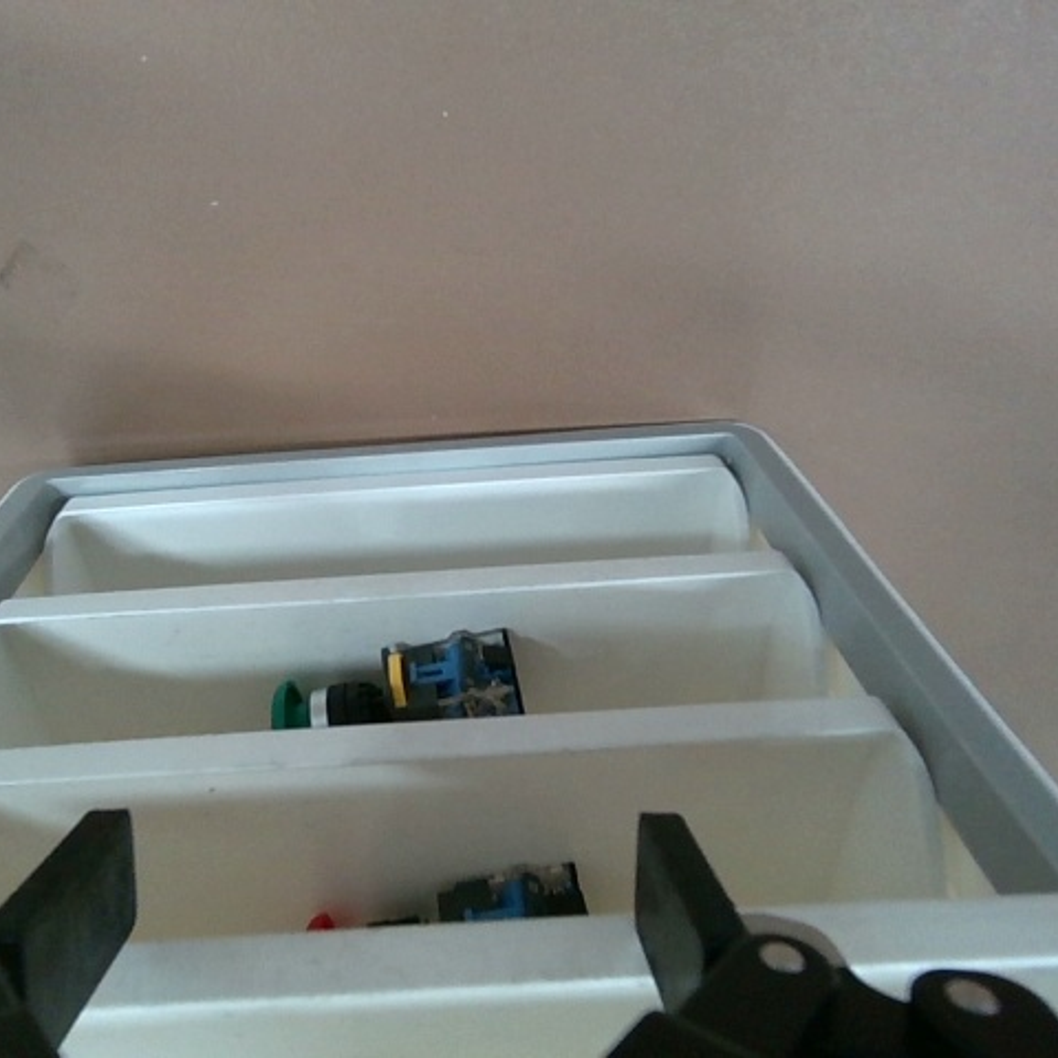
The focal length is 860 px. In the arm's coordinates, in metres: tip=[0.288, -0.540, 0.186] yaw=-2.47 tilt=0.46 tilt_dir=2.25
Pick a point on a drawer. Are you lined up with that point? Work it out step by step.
Drawer: pixel (391, 805)
Spot straight below the gripper: (405, 452)
Gap right in the image: about -0.002 m
Gap up in the image: about -0.027 m
Image right, in the arm's axes = (cos(yaw), sin(yaw)) = (cos(-2.47), sin(-2.47)) = (-0.783, -0.622)
Image up, in the arm's axes = (-sin(yaw), cos(yaw)) = (0.622, -0.783)
Move = gap right * image right + gap up * image up = -0.002 * (-0.783, -0.622) + (-0.027) * (0.622, -0.783) = (-0.015, 0.022) m
New position = tip + move = (0.288, -0.540) + (-0.015, 0.022) = (0.273, -0.518) m
Distance to move = sqrt((-0.015)^2 + 0.022^2) = 0.027 m
Lined up (within 0.02 m)? 0.027 >= 0.02, so no
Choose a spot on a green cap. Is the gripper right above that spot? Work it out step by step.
Green cap: pixel (287, 708)
Spot straight below the gripper: (405, 452)
Gap right in the image: about -0.039 m
Gap up in the image: about -0.049 m
Image right, in the arm's axes = (cos(yaw), sin(yaw)) = (cos(-2.47), sin(-2.47)) = (-0.783, -0.622)
Image up, in the arm's axes = (-sin(yaw), cos(yaw)) = (0.622, -0.783)
Move = gap right * image right + gap up * image up = -0.039 * (-0.783, -0.622) + (-0.049) * (0.622, -0.783) = (0.000, 0.063) m
New position = tip + move = (0.288, -0.540) + (0.000, 0.063) = (0.288, -0.477) m
Distance to move = sqrt(0.000^2 + 0.063^2) = 0.063 m
Lined up (within 0.02 m)? 0.063 >= 0.02, so no
